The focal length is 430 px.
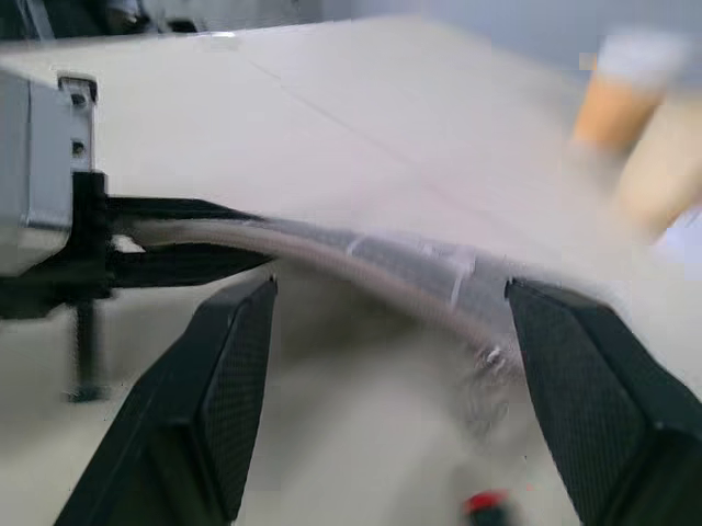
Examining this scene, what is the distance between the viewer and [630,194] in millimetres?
338

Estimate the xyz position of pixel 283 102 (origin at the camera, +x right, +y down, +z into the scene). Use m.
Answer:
(-0.063, -0.159, 0.430)

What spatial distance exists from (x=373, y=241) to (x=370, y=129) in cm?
27.2

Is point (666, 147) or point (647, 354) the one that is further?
point (666, 147)

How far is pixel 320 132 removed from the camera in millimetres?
391

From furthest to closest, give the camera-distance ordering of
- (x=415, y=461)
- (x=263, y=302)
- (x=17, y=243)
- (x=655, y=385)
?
(x=415, y=461) → (x=17, y=243) → (x=263, y=302) → (x=655, y=385)

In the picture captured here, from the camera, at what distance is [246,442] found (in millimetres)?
74

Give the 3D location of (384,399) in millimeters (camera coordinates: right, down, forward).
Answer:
(17, 62, 196)

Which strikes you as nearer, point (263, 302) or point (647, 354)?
point (647, 354)

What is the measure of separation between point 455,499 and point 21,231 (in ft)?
0.579

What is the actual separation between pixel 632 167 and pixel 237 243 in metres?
0.323

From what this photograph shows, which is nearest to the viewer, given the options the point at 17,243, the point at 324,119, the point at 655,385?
the point at 655,385

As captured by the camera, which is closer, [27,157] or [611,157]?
[27,157]

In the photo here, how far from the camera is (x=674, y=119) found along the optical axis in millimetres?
300

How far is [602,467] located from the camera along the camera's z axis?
6.4cm

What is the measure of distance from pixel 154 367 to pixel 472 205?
29.9cm

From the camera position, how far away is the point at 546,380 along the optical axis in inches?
3.19

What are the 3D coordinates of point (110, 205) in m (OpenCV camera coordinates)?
(-0.086, -0.021, 0.157)

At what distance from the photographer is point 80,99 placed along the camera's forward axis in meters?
0.145

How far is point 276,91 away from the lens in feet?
1.466

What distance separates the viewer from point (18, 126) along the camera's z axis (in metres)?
0.117

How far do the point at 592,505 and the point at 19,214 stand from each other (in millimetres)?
142

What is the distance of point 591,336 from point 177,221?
144mm
